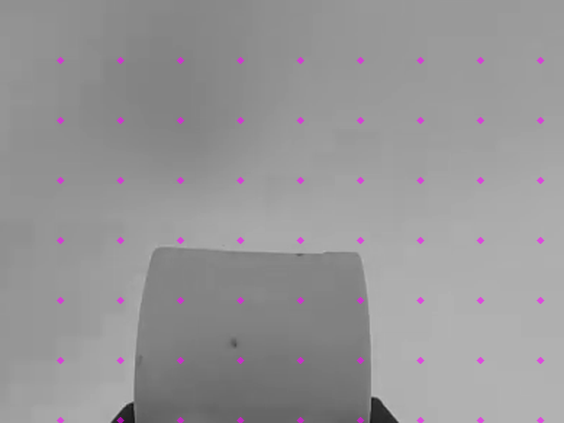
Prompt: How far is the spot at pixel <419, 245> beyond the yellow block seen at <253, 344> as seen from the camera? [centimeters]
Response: around 10.5 centimetres

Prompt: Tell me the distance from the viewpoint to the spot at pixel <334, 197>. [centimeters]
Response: around 17.1 centimetres

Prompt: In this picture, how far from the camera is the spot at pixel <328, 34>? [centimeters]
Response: around 15.0 centimetres

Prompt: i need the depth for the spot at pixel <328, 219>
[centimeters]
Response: around 17.3 centimetres

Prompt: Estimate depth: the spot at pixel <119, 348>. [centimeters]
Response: around 18.0 centimetres

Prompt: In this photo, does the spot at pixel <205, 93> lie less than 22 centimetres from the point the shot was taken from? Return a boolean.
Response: true

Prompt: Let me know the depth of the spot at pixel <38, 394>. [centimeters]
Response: around 18.2 centimetres

